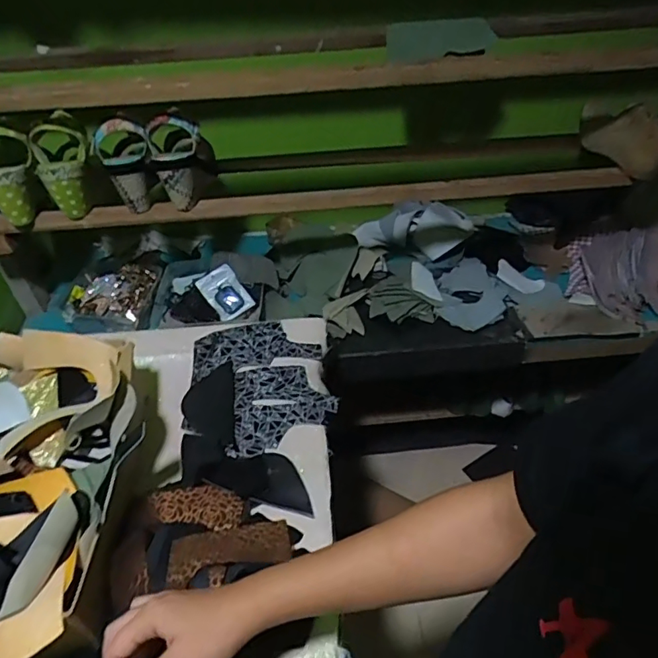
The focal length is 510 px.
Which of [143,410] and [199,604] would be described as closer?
[199,604]

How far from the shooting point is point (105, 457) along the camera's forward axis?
0.532 metres

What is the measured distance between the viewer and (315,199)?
0.827 meters

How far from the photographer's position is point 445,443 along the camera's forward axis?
143.5 centimetres

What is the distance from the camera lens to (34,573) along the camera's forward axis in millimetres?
433

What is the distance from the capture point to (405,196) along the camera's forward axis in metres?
0.860

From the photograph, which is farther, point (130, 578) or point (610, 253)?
point (610, 253)

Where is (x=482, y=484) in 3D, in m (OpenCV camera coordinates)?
(0.115, 0.116, 0.385)

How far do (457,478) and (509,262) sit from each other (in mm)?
663

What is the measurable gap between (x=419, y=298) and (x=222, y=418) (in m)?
0.481

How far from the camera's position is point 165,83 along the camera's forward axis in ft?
2.182

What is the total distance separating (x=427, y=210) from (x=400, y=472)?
2.427ft

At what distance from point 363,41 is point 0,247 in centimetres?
63.4

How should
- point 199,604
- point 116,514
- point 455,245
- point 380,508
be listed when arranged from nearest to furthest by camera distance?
point 199,604 → point 116,514 → point 455,245 → point 380,508

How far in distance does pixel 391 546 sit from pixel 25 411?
42.0 centimetres

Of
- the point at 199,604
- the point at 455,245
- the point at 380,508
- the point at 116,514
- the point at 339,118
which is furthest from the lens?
the point at 380,508

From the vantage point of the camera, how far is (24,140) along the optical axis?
0.737 meters

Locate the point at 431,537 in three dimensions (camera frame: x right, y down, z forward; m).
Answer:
(0.074, 0.149, 0.368)

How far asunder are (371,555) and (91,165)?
740 mm

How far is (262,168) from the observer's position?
0.973 m

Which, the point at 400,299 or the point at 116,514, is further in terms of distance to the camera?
the point at 400,299

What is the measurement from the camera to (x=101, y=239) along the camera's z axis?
113.8cm

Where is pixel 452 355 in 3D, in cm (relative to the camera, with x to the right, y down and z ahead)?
(22.5, 4.9, 93.8)
